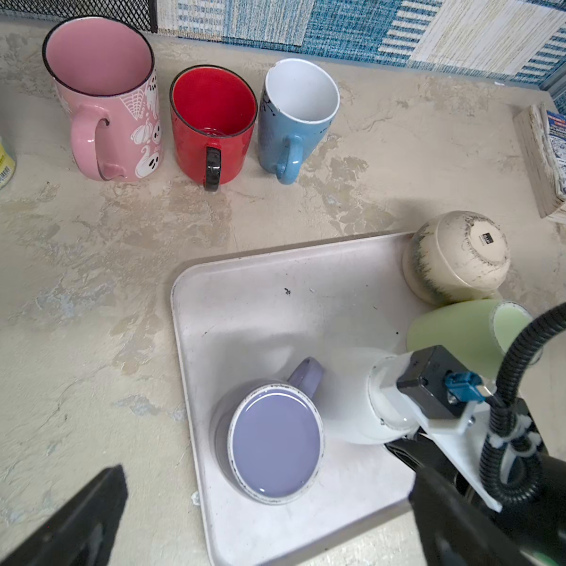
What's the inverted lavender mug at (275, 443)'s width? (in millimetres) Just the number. 72
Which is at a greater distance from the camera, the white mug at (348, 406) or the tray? tray
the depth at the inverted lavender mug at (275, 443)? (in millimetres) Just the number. 228
